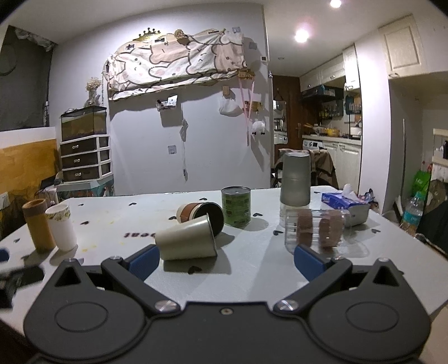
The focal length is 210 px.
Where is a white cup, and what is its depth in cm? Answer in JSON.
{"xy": [190, 239], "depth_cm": 33.8}
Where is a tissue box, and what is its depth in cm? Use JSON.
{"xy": [358, 210], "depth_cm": 43.3}
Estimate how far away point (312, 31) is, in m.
1.394
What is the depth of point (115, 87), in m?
1.119
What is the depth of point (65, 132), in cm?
105.2
